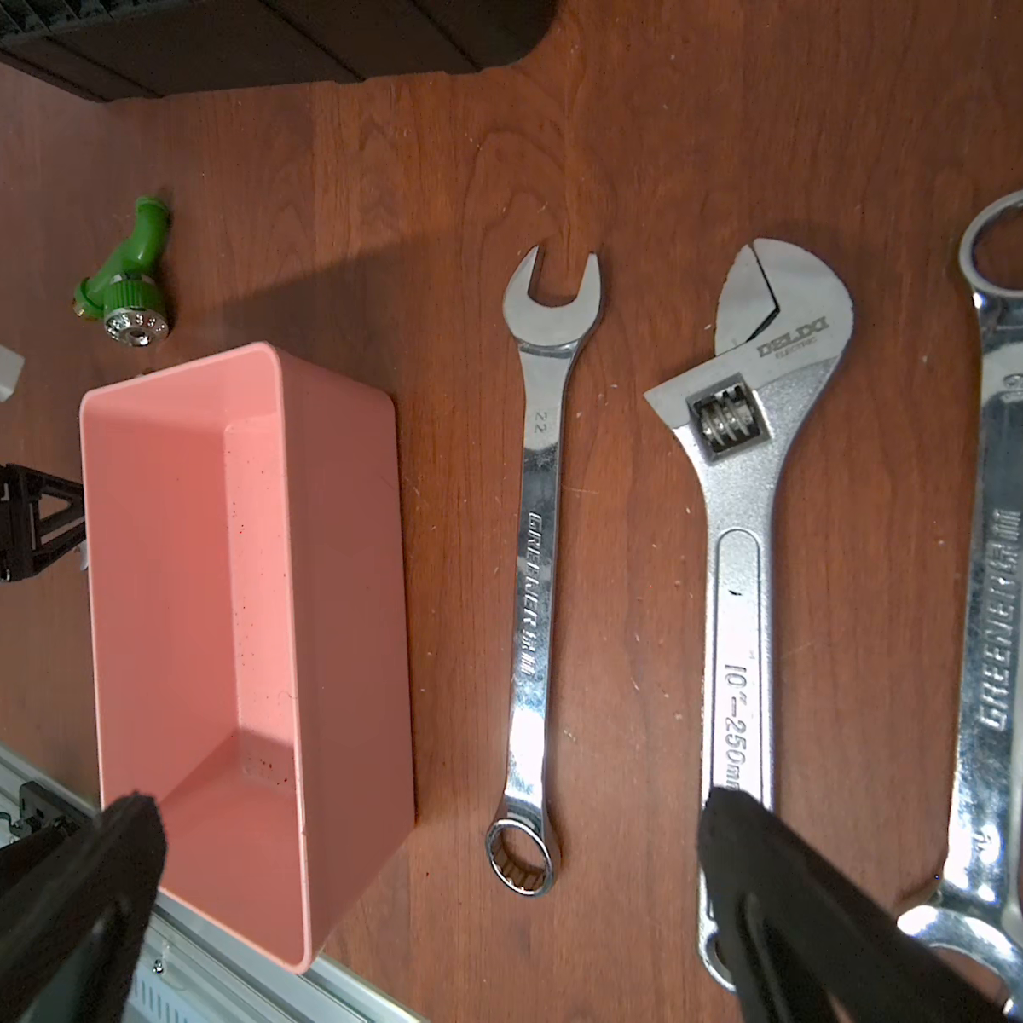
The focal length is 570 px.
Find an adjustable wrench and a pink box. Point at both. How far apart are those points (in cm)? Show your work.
Adjustable wrench: pixel (731, 410), depth ≈ 19.4 cm
Pink box: pixel (237, 453), depth ≈ 35.5 cm
Gap in the image plane ≈ 22.5 cm
Depth gap = 35.5 - 19.4 = 16.1 cm
Straight-line distance = √(gap in the image plane² + depth gap²) = √(22.5² + 16.1²) = 27.7 cm
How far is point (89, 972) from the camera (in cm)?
8.1
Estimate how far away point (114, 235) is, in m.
0.426
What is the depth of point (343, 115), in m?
0.299
